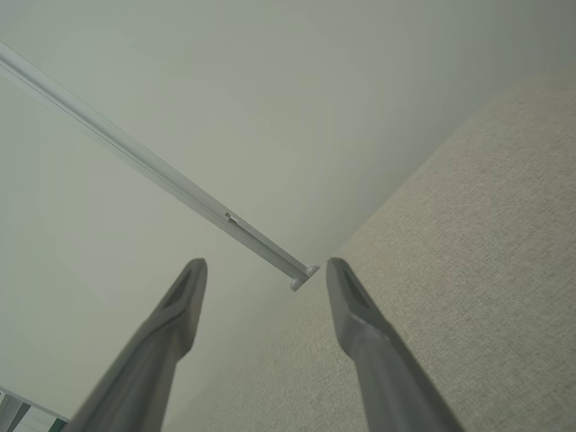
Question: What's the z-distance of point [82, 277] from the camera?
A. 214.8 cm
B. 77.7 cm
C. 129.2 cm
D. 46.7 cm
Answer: B

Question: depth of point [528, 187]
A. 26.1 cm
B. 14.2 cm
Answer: A

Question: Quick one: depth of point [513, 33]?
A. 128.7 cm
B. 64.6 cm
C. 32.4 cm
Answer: B

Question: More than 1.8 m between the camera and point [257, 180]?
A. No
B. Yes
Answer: A

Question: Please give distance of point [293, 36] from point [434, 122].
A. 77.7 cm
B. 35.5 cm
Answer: B

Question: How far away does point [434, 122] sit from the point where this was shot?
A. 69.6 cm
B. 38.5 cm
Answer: A

